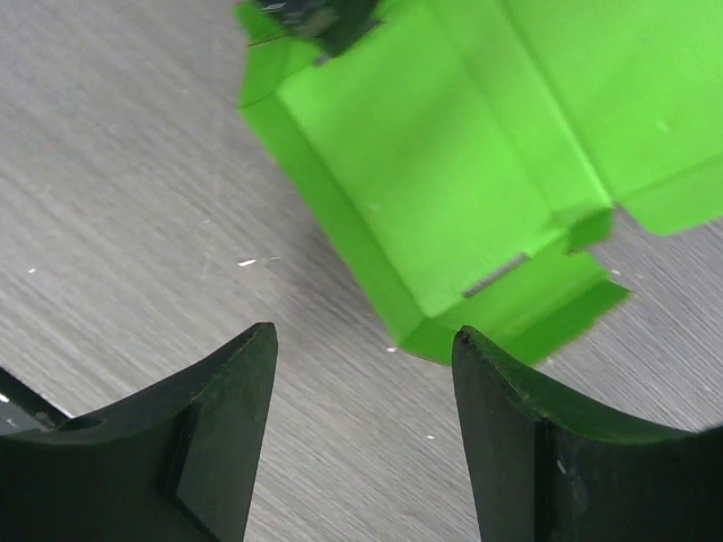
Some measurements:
Say how far the spot at pixel (470, 283) is from the spot at pixel (574, 456).
(A) 169 millimeters (B) 291 millimeters (C) 501 millimeters
A
Less than 600 millimeters from the camera: is that where the spot at pixel (641, 350) is?
(A) No (B) Yes
B
What's the z-distance of the spot at pixel (470, 283) from the camera?
(A) 465 millimeters (B) 227 millimeters (C) 111 millimeters
B
